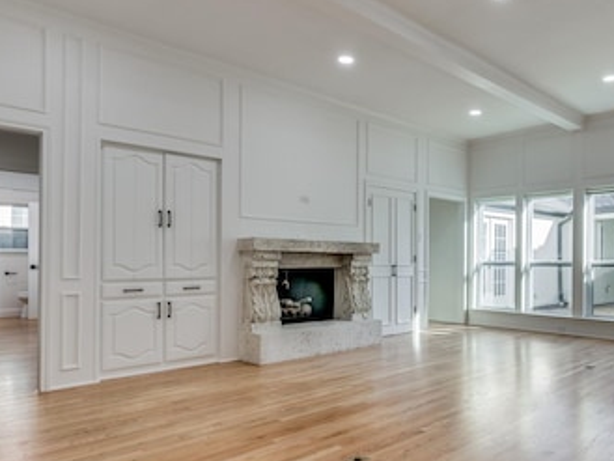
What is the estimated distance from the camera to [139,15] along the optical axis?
4.78 metres

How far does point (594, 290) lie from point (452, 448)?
516 centimetres

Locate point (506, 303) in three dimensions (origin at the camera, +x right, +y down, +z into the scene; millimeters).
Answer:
(3392, 1238, 7916)

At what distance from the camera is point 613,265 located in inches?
253

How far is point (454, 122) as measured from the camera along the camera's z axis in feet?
24.1

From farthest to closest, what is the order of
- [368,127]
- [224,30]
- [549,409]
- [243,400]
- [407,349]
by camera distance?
[368,127], [407,349], [224,30], [243,400], [549,409]

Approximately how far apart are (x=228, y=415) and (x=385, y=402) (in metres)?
1.15

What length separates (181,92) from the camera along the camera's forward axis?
216 inches

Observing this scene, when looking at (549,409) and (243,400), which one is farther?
(243,400)

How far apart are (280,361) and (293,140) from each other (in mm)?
2653

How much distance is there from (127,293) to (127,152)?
1338 mm

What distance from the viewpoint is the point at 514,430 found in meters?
2.93

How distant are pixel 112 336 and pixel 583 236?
239 inches

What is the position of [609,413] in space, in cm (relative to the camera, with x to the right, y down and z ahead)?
(215, 130, 314)

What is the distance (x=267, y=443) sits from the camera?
3001 millimetres

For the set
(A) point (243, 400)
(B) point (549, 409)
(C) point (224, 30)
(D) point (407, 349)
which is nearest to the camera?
(B) point (549, 409)

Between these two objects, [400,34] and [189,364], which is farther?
[189,364]

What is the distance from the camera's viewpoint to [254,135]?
6010mm

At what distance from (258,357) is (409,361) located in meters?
1.61

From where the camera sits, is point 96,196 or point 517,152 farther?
point 517,152

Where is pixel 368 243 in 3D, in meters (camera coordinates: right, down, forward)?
(0.87, 0.19, 6.72)

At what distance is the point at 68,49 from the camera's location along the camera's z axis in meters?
4.89

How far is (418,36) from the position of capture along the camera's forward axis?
4.49m
